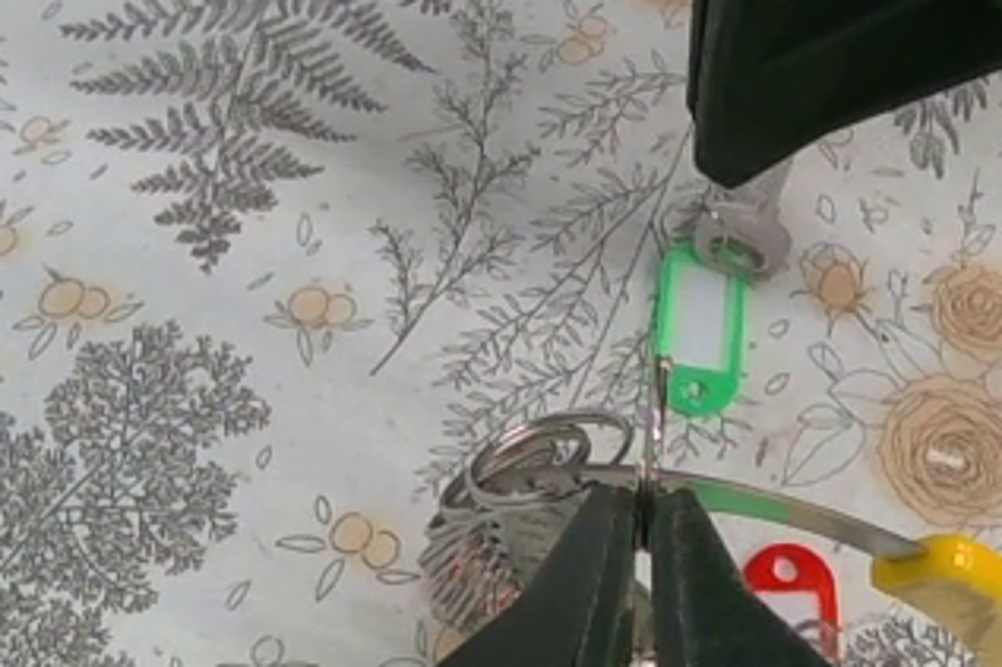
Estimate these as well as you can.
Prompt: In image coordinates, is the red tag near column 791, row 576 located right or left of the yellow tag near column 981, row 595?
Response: left

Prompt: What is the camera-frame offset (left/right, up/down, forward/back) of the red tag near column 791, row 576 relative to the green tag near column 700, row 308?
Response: right 0.8 inches, then down 2.5 inches, then back 1.1 inches

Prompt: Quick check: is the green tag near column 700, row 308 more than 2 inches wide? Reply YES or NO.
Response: NO

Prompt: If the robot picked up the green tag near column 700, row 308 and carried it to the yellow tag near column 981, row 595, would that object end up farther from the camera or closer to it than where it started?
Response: closer

